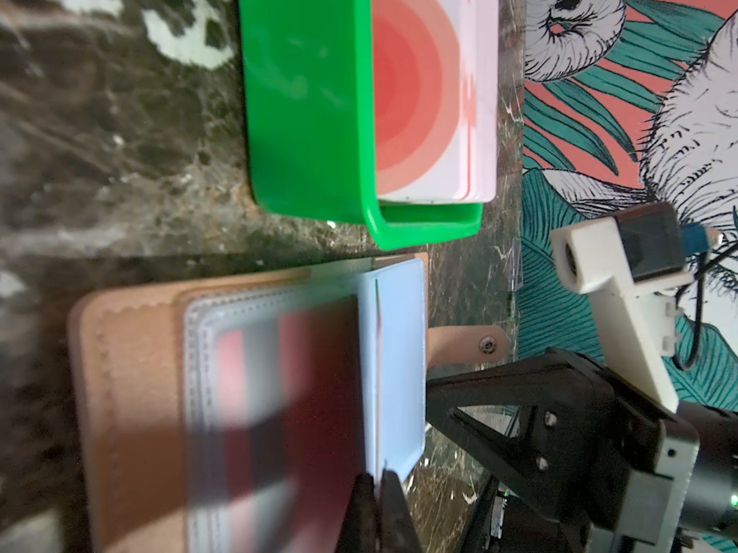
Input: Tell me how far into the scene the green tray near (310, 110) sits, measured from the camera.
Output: About 7.5 centimetres.
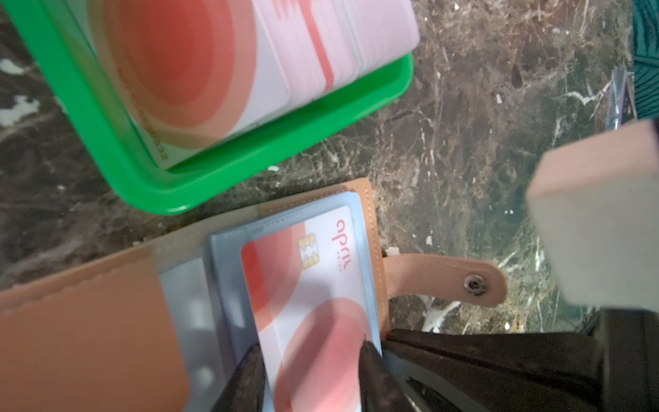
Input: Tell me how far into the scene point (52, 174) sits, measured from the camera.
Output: About 7.3 centimetres.
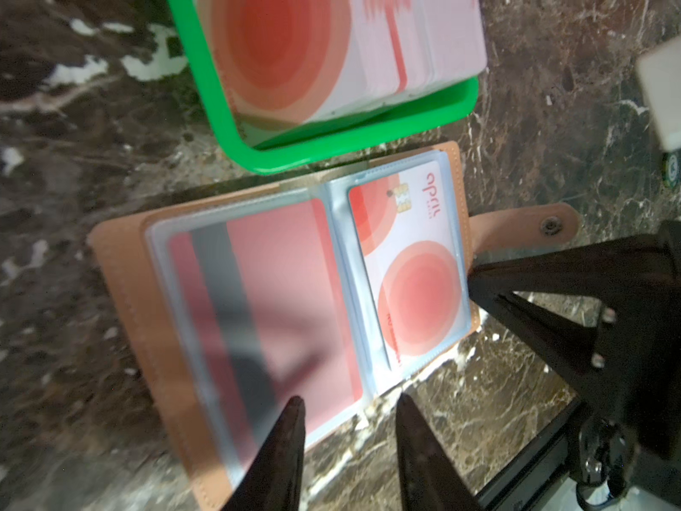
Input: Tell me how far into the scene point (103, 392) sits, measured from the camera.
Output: About 9.4 centimetres.
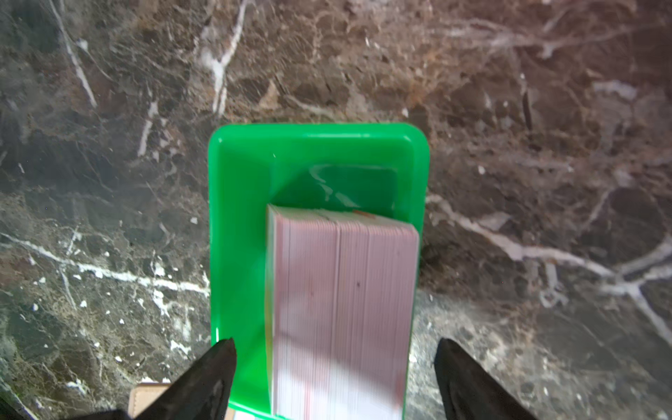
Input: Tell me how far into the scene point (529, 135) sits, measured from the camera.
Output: About 11.1 centimetres.
